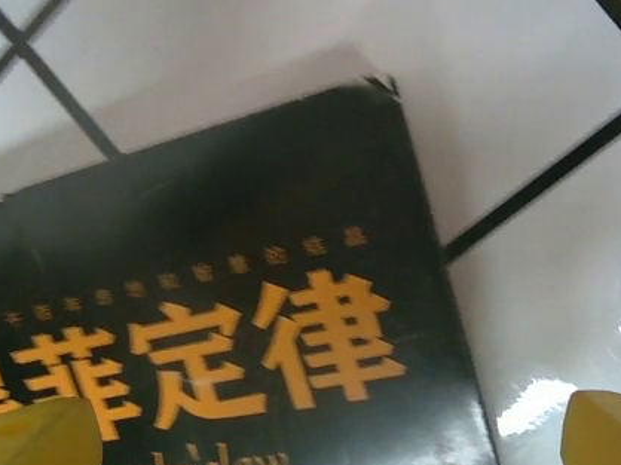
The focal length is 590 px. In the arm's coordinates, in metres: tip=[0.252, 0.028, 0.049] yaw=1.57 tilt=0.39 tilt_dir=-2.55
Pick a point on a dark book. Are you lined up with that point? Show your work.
Dark book: pixel (183, 336)
Going straight down, the gripper lands at: (356, 362)
Error right in the image ≈ -0.037 m
Error up in the image ≈ 0.004 m
Image right, in the arm's axes = (cos(yaw), sin(yaw)) = (cos(1.57), sin(1.57)) = (0.001, 1.000)
Image up, in the arm's axes = (-sin(yaw), cos(yaw)) = (-1.000, 0.001)
Move = error right × image right + error up × image up = -0.037 × (0.001, 1.000) + 0.004 × (-1.000, 0.001) = (-0.004, -0.037) m
Target = tip + move = (0.252, 0.028) + (-0.004, -0.037) = (0.248, -0.009) m
Length of the move = √((-0.004)² + (-0.037)²) = 0.037 m
Lined up (within 0.02 m)? 0.037 ≥ 0.02, so no
